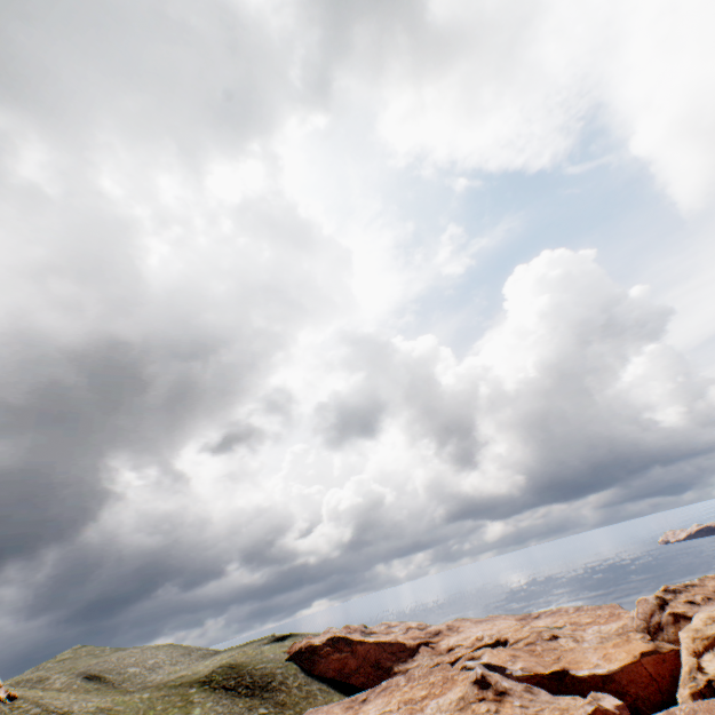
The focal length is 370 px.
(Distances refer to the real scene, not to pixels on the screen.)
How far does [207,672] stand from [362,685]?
29610 millimetres

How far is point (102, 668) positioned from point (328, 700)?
178ft

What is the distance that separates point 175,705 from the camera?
188 feet

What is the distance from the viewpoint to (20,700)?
5519cm

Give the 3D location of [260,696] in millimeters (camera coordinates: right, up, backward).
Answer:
(-15889, -56115, -58964)

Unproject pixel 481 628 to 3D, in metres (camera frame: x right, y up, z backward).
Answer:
(26.64, -59.63, -78.39)

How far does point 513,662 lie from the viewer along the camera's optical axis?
54.9 metres

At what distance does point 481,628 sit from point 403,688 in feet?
105

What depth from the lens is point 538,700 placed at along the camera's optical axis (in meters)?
44.8

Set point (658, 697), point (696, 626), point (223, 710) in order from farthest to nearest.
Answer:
point (223, 710), point (696, 626), point (658, 697)

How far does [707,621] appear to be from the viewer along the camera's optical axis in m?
51.5

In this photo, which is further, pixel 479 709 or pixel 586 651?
pixel 586 651

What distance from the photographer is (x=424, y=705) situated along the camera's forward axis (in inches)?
1937

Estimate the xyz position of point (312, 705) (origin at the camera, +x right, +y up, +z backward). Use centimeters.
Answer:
(-713, -5625, -5760)

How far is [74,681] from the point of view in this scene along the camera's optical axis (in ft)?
238

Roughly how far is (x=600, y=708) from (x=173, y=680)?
238ft

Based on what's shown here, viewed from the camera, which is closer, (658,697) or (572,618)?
(658,697)

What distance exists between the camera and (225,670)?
66.1 meters

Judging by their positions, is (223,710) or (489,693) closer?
(489,693)

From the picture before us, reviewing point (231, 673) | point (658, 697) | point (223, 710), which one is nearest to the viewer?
point (658, 697)

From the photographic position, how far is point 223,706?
185 ft

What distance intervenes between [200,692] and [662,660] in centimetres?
7040

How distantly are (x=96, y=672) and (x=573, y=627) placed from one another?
3936 inches
